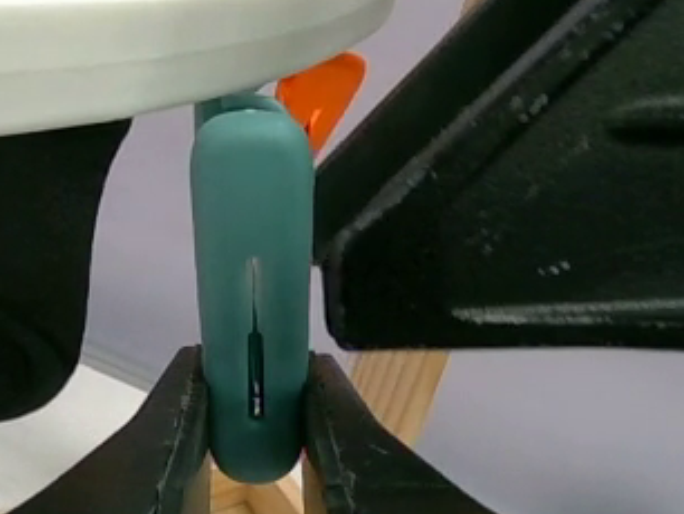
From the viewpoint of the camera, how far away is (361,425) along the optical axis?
10.8 centimetres

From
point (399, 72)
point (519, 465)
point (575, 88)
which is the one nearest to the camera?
point (575, 88)

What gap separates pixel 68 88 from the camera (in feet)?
0.324

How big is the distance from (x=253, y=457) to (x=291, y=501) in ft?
1.536

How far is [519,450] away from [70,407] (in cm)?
36.2

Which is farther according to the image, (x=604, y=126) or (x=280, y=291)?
(x=280, y=291)

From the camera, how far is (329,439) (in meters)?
0.103

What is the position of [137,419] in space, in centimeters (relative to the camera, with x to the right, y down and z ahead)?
(-2.6, 2.0, 10.8)

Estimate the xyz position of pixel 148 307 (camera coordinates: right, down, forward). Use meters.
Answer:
(-0.174, 0.045, 0.770)

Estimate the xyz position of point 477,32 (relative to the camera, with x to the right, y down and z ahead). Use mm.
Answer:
(22, -36, 144)

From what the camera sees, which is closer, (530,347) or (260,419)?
(530,347)

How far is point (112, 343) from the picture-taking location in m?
0.795

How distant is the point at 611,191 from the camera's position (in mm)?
91

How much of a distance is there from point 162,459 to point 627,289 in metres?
0.053

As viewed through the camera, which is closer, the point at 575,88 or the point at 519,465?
the point at 575,88

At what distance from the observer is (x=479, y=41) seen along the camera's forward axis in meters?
0.144

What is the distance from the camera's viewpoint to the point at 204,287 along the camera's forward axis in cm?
11.6

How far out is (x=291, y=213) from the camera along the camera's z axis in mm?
111

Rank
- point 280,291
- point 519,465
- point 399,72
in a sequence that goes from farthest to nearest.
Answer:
point 519,465 > point 399,72 > point 280,291

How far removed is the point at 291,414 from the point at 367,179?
42 millimetres

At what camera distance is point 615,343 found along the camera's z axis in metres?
0.093

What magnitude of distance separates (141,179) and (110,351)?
0.553 ft
